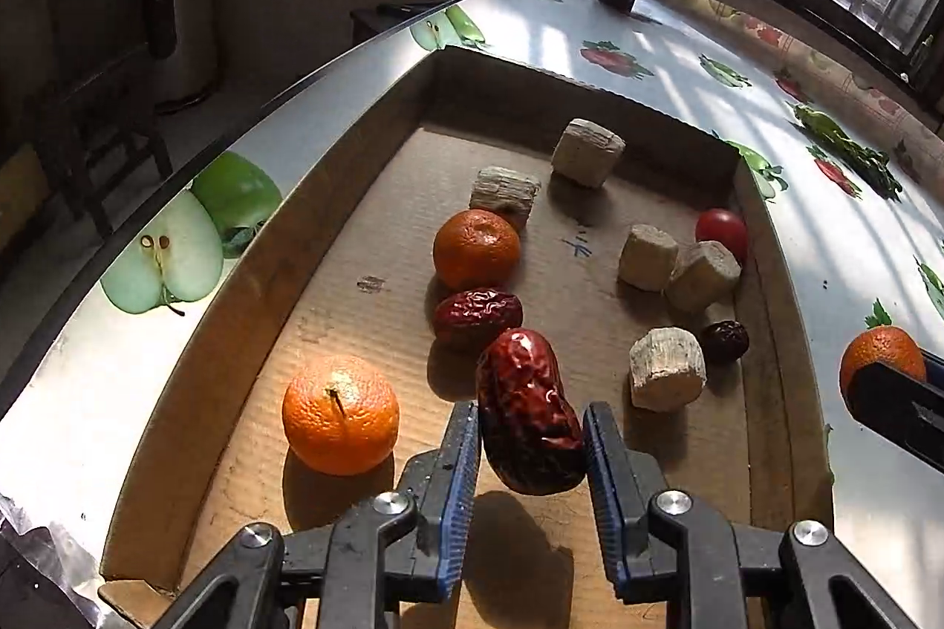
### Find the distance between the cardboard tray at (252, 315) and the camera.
Approx. 12.9 centimetres.

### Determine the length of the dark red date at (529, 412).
Approx. 4.4 centimetres.

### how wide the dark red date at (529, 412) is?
Approx. 2.2 centimetres.

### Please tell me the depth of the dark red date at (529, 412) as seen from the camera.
Approx. 10.4 centimetres.

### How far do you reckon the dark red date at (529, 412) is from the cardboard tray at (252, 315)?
Approx. 9.6 centimetres.

